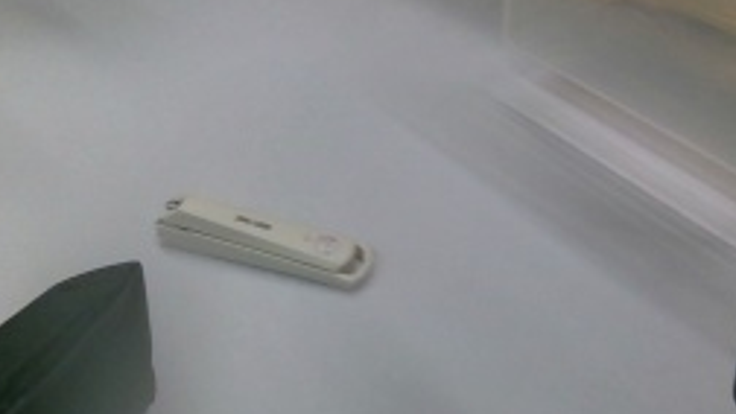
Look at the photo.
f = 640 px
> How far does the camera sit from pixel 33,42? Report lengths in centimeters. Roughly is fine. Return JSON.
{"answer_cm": 31}
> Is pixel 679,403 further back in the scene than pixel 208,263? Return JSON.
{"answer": false}
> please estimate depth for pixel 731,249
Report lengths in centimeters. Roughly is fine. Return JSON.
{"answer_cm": 19}
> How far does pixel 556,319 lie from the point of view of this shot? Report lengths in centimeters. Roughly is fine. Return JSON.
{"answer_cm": 18}
